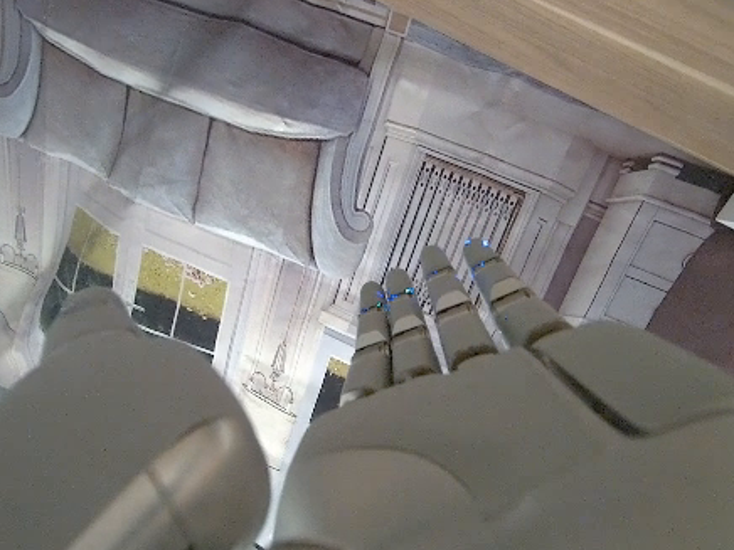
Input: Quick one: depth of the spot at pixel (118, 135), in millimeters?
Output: Maybe 615 mm.
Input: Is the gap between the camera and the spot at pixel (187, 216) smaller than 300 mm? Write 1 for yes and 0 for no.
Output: 0
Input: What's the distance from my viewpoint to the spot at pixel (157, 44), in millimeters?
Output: Depth: 566 mm.
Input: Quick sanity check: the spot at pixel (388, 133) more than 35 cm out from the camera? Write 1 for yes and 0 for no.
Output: 1
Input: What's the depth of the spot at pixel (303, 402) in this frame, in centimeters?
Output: 61.1 cm from the camera.
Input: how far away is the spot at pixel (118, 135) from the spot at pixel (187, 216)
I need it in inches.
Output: About 7.7 in, straight-line.
